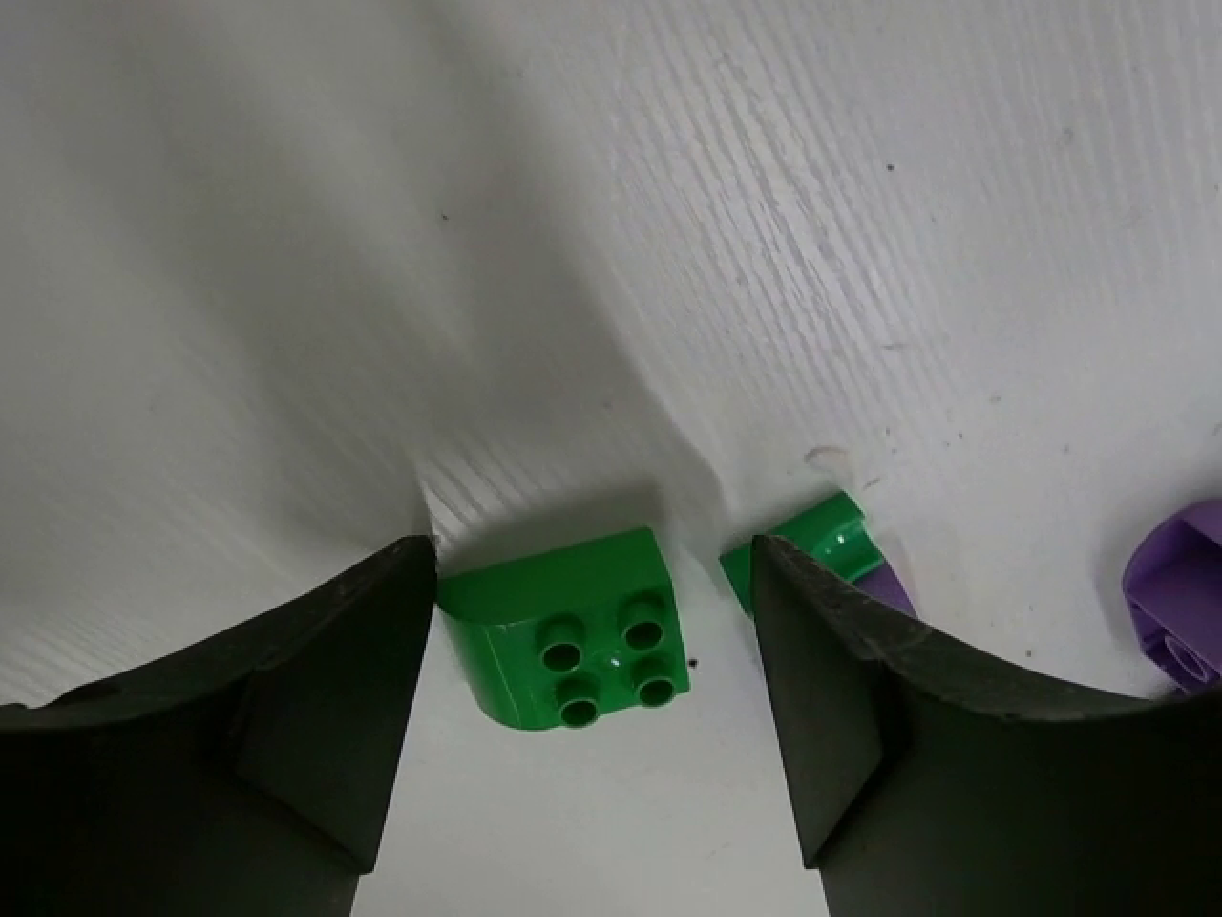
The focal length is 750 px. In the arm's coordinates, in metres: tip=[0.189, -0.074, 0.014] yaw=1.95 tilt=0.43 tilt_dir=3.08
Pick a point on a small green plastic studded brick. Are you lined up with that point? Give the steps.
Small green plastic studded brick: pixel (569, 650)
Spot straight below the gripper: (586, 550)
Offset right in the image ≈ -0.006 m
Offset up in the image ≈ -0.013 m
Image right, in the arm's axes = (cos(yaw), sin(yaw)) = (cos(1.95), sin(1.95)) = (-0.370, 0.929)
Image up, in the arm's axes = (-sin(yaw), cos(yaw)) = (-0.929, -0.370)
Move = offset right × image right + offset up × image up = -0.006 × (-0.370, 0.929) + (-0.013) × (-0.929, -0.370) = (0.014, -0.001) m
Goal = tip + move = (0.189, -0.074) + (0.014, -0.001) = (0.203, -0.075) m
Length of the move = √(0.014² + (-0.001)²) = 0.014 m
Lined up (within 0.02 m)? 0.014 < 0.02, so yes
